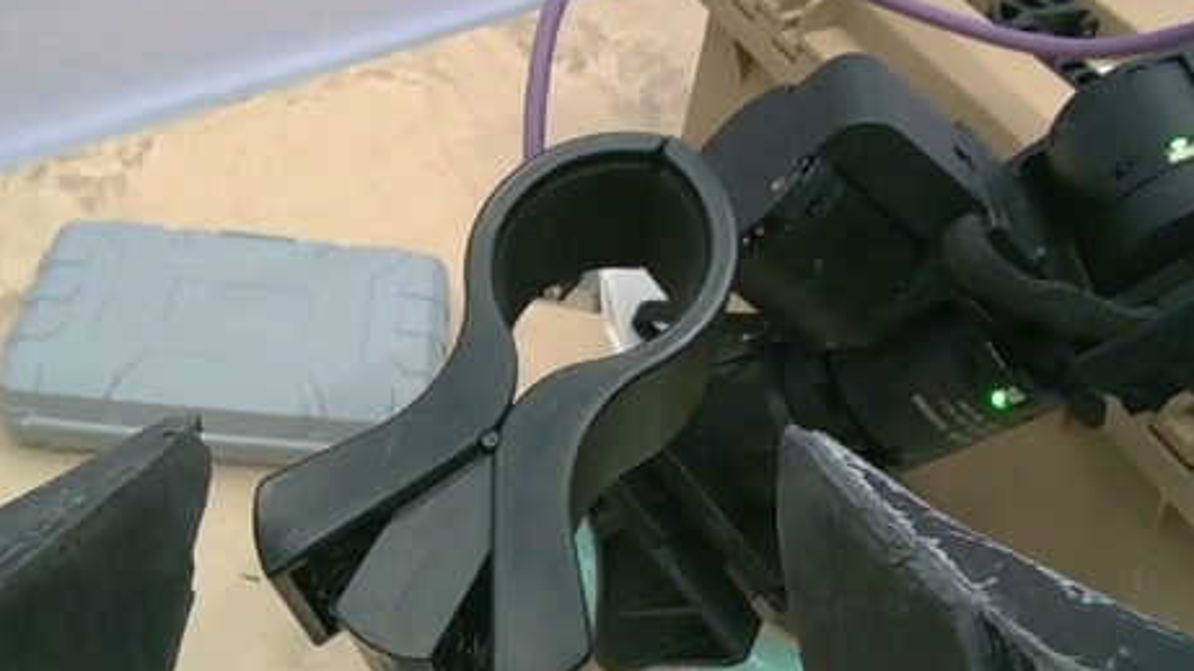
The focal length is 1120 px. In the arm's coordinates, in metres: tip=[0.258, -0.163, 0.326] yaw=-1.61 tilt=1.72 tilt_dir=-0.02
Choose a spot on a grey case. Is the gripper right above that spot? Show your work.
Grey case: pixel (273, 335)
Spot straight below the gripper: (484, 509)
Offset right in the image ≈ -0.087 m
Offset up in the image ≈ 0.281 m
Image right, in the arm's axes = (cos(yaw), sin(yaw)) = (cos(-1.61), sin(-1.61)) = (-0.039, -0.999)
Image up, in the arm's axes = (-sin(yaw), cos(yaw)) = (0.999, -0.039)
Move = offset right × image right + offset up × image up = -0.087 × (-0.039, -0.999) + 0.281 × (0.999, -0.039) = (0.284, 0.076) m
New position = tip + move = (0.258, -0.163) + (0.284, 0.076) = (0.542, -0.087) m
Distance to move = √(0.284² + 0.076²) = 0.294 m
Lined up (within 0.02 m)? 0.294 ≥ 0.02, so no
